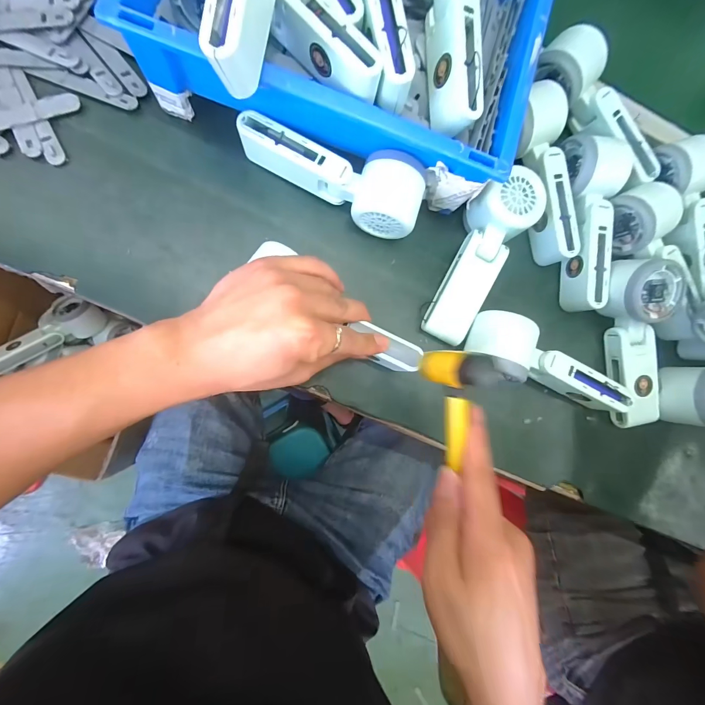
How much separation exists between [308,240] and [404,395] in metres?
0.175

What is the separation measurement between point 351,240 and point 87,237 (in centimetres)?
22.9

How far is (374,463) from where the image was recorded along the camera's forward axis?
501 millimetres

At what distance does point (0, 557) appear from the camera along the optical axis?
868 millimetres

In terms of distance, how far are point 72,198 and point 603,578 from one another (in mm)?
823

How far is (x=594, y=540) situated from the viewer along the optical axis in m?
0.547

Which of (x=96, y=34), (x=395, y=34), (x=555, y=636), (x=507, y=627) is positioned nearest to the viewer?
(x=507, y=627)

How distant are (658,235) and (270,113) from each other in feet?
1.295

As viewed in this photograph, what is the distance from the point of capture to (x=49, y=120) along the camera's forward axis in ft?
0.968

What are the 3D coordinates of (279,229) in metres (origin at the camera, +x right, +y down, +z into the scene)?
(-0.069, -0.116, 0.327)

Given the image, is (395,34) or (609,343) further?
(609,343)

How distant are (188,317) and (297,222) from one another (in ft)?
0.492

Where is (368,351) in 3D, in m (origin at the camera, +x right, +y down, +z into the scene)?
(0.012, -0.001, 0.275)

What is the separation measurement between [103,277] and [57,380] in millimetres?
125

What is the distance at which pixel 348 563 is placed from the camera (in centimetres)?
45.0

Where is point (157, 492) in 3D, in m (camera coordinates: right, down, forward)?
(-0.254, 0.182, 0.451)

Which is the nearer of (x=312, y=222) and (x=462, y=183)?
(x=462, y=183)

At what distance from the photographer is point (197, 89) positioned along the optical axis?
0.280 metres

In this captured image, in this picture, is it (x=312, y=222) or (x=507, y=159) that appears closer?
(x=507, y=159)

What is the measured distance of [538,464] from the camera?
355 millimetres

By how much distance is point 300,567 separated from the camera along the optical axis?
1.350 feet

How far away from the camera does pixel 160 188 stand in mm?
315

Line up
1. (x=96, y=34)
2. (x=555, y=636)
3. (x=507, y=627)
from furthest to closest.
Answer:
1. (x=555, y=636)
2. (x=96, y=34)
3. (x=507, y=627)
